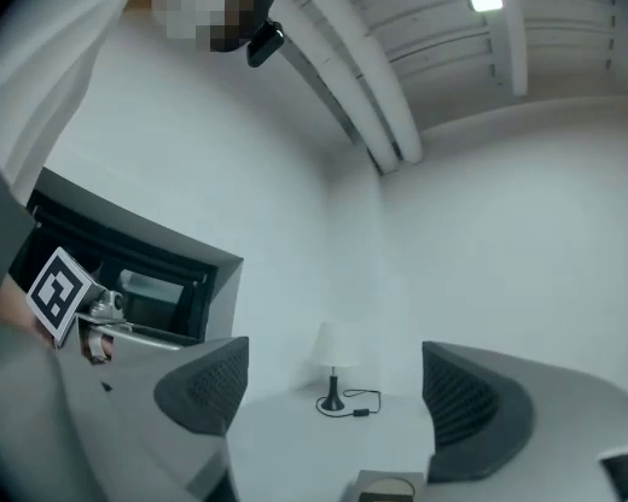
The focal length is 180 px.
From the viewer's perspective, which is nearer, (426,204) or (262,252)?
(262,252)

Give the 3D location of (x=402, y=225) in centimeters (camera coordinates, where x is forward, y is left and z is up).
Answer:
(121.7, -64.2, 19.2)

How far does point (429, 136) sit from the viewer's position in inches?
48.74

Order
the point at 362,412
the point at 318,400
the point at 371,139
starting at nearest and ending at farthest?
1. the point at 362,412
2. the point at 318,400
3. the point at 371,139

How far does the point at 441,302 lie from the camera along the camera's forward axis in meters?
0.897

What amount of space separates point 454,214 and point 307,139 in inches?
50.80

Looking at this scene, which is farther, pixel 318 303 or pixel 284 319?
pixel 318 303

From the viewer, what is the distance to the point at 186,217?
603 mm

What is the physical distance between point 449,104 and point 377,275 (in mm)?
1699

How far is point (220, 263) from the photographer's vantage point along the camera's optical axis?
84.6 centimetres

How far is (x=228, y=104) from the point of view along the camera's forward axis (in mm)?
819

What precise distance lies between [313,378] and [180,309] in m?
0.799

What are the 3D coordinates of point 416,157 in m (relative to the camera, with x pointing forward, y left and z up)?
(1.244, -0.814, 0.769)

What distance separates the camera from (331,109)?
4.283 feet

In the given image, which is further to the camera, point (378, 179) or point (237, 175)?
point (378, 179)

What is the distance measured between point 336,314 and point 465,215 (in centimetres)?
105.8

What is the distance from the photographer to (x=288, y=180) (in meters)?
1.116

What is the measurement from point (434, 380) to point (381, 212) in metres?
1.325

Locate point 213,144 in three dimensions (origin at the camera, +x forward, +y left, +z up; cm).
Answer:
(73.1, 47.7, 49.5)

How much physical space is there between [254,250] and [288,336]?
1.498 ft

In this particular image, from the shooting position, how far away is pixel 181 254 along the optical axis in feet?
2.465

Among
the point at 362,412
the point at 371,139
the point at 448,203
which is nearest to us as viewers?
the point at 362,412

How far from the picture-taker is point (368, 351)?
34.50 inches
